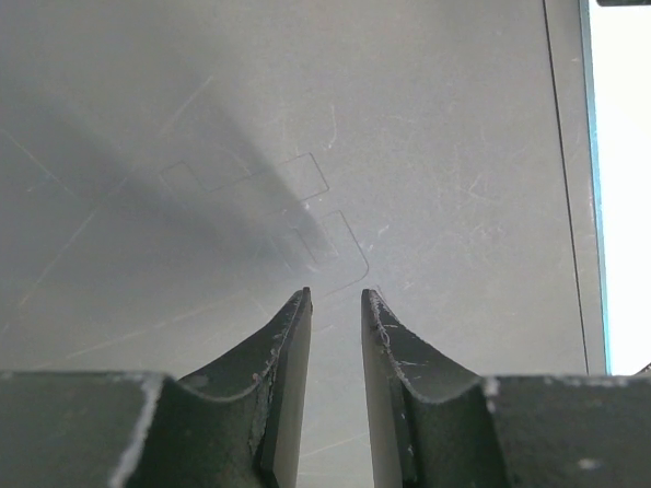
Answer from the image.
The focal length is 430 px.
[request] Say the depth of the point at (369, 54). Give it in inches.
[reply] 5.9 inches
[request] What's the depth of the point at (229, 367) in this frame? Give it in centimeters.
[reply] 8.3 centimeters
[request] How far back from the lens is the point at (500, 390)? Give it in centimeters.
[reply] 3.3 centimeters
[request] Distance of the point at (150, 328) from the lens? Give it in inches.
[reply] 6.7 inches
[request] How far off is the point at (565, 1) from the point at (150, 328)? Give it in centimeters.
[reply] 20.7 centimeters
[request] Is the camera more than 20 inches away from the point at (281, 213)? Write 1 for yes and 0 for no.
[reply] 0
